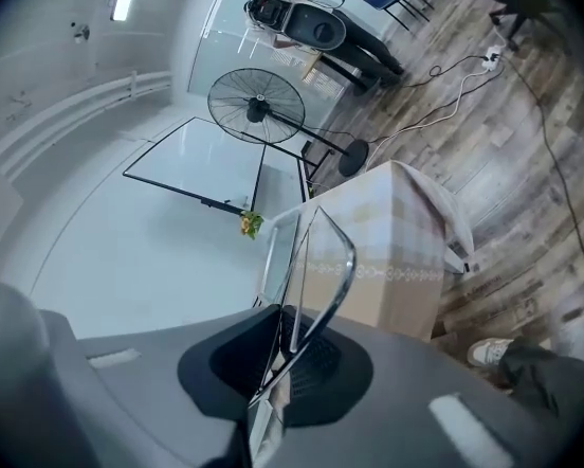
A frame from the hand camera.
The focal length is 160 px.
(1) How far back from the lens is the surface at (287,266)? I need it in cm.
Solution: The estimated depth of the surface at (287,266) from the camera is 45.7cm.
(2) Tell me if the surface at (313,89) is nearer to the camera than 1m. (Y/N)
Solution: N
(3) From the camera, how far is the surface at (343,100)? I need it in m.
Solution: The surface at (343,100) sits 1.953m from the camera.
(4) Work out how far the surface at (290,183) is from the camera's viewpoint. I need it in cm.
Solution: The depth of the surface at (290,183) is 198.4cm.
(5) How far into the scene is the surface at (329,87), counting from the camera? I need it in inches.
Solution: In camera coordinates, the surface at (329,87) has a depth of 77.6in.
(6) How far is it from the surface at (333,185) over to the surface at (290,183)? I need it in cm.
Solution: Straight-line distance, the surface at (333,185) to the surface at (290,183): 56.7cm.
